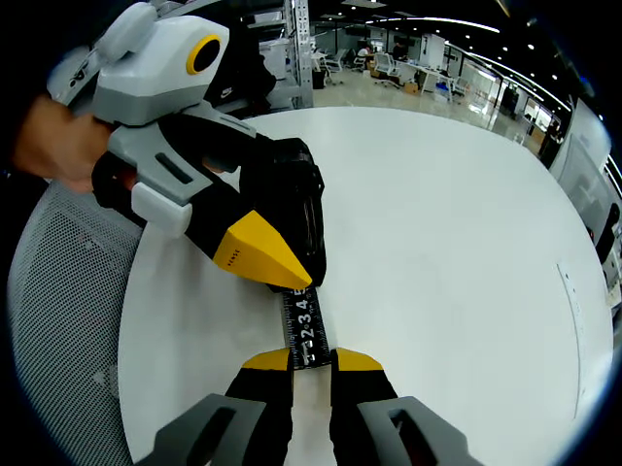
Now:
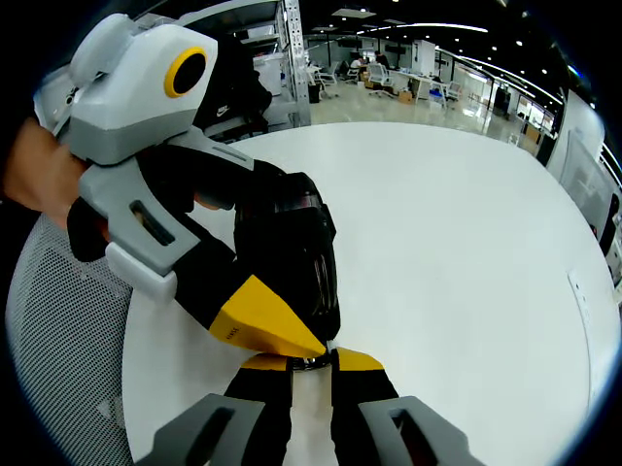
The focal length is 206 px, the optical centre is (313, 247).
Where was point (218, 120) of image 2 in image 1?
[222, 102]
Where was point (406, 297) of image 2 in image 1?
[392, 259]
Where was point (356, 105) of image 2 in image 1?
[360, 93]
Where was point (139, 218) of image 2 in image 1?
[163, 165]
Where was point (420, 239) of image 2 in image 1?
[408, 211]
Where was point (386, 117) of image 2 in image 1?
[390, 107]
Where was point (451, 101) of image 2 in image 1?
[457, 96]
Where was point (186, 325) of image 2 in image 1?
[186, 280]
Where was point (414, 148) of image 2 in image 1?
[411, 133]
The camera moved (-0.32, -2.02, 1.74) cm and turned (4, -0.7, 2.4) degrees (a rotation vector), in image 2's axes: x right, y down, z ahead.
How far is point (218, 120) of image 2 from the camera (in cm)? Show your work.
In image 1: (222, 102)
Lens distortion: too large to triangulate
Depth by eye ≈ 73.9 cm
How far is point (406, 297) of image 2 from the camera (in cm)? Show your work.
In image 1: (392, 259)
Lens distortion: too large to triangulate
Depth by eye ≈ 14.6 cm
